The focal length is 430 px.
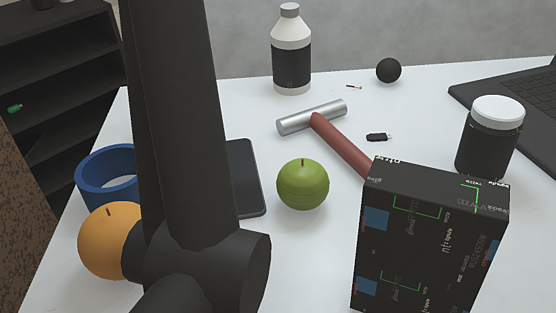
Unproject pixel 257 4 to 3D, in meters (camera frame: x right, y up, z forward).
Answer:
(-0.048, 0.357, 0.997)

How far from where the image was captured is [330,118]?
64.8 centimetres

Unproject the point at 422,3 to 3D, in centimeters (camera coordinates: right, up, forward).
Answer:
(34.6, 36.5, 102.1)

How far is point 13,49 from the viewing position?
1547 millimetres

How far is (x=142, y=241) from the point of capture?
340mm

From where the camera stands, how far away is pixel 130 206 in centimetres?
43.6

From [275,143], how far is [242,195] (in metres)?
0.12

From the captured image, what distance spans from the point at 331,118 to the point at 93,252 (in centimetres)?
38.5

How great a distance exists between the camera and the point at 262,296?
0.28m

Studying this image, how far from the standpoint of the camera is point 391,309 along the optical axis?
388 mm

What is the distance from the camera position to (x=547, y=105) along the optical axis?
644 mm

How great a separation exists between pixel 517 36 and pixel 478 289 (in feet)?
3.21

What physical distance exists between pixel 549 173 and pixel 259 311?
0.40 meters

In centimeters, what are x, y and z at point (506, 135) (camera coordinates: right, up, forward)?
(25.8, 2.3, 48.4)

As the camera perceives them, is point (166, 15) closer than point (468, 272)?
Yes

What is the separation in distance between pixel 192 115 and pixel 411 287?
0.24 metres

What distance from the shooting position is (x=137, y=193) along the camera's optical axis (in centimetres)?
50.8

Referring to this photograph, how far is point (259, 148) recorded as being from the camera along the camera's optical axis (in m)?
0.61

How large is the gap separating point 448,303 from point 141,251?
0.828 ft
